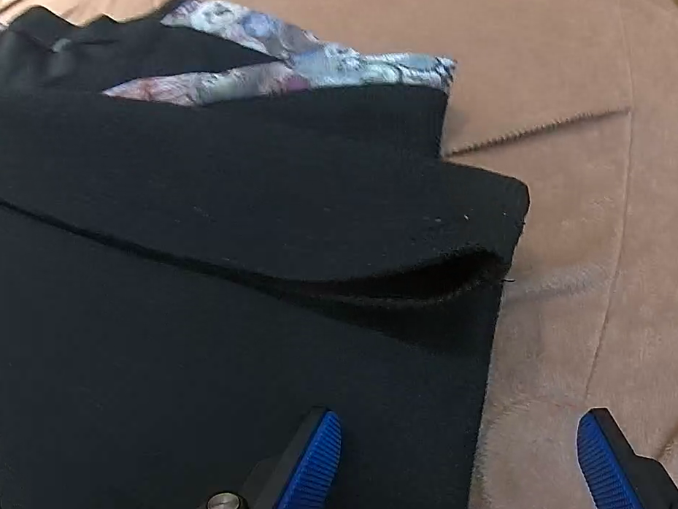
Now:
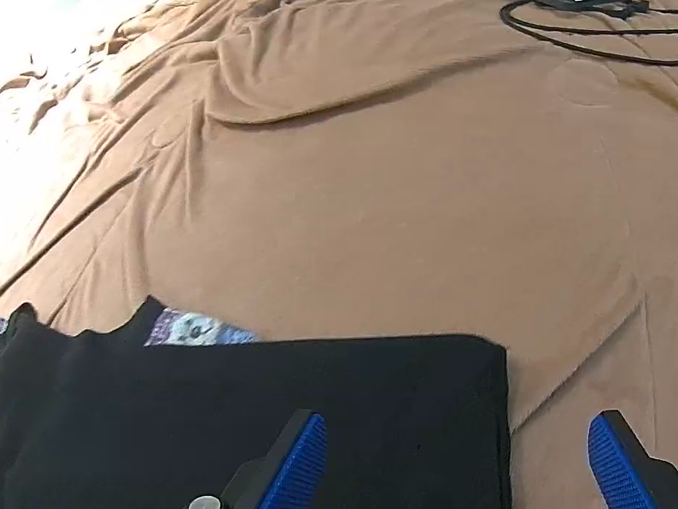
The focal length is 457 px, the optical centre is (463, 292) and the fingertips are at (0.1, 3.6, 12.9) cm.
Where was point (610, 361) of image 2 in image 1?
[596, 129]
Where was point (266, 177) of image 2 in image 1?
out of view
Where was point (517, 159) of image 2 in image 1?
out of view
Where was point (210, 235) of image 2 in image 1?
out of view
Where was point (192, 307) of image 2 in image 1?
out of view
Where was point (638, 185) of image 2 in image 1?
[646, 50]
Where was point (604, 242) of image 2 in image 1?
[607, 63]
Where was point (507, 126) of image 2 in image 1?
out of view
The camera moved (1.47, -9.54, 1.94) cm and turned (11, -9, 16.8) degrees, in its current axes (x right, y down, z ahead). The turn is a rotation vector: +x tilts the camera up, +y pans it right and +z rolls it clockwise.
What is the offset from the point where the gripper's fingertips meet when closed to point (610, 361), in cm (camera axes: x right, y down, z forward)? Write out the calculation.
In image 1: (596, 129)
Lens distortion: too large to triangulate
Depth ≈ 20.9 cm
Right of the camera ≈ 7.0 cm
Down from the camera ≈ 3.3 cm
From the fingertips = (right, down, depth) - fingertips = (7.0, 3.3, 20.9) - (0.1, 3.6, 12.9) = (6.9, -0.3, 8.0) cm
Is that point where the fingertips would close? no
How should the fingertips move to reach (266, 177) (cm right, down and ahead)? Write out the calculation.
In image 1: out of view, so can't triangulate
Depth ≈ 31.0 cm
Right of the camera ≈ -14.6 cm
Down from the camera ≈ -8.5 cm
From the fingertips = (right, down, depth) - fingertips = (-14.6, -8.5, 31.0) - (0.1, 3.6, 12.9) = (-14.7, -12.1, 18.1) cm
Is that point where the fingertips would close? no
